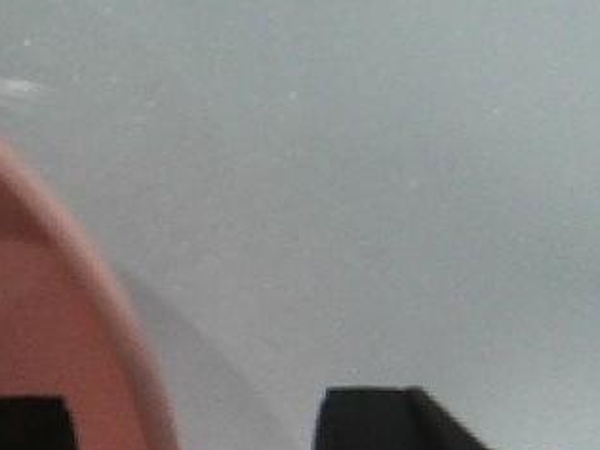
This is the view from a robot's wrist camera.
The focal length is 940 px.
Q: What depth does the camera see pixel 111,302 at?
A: Approximately 155 mm.
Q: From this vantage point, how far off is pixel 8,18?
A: That's 161 mm.
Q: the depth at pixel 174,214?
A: Maybe 163 mm.
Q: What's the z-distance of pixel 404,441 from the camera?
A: Roughly 101 mm.
